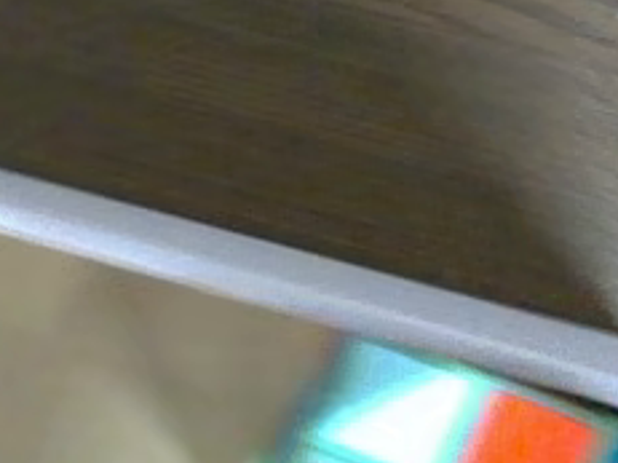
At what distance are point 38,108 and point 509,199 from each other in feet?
0.324

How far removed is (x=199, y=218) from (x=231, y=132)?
0.019 m

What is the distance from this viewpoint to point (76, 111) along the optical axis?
179mm

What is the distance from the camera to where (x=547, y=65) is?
0.609 feet

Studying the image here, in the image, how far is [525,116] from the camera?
186 millimetres

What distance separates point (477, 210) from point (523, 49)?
3.3 cm

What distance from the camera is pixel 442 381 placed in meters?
0.128

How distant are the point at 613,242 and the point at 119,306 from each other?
0.101 metres

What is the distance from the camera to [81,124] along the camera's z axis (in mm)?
179

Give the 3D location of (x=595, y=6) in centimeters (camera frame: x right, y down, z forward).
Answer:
(5.5, -4.4, 18.6)

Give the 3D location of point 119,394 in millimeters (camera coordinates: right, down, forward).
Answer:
(-40, 35, 180)

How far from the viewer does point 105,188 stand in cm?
17.9

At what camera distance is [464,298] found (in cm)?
18.3

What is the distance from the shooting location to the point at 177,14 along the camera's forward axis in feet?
0.590

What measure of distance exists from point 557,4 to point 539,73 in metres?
0.014

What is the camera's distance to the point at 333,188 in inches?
7.21

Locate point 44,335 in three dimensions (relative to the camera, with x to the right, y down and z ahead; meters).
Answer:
(-0.056, 0.022, 0.178)
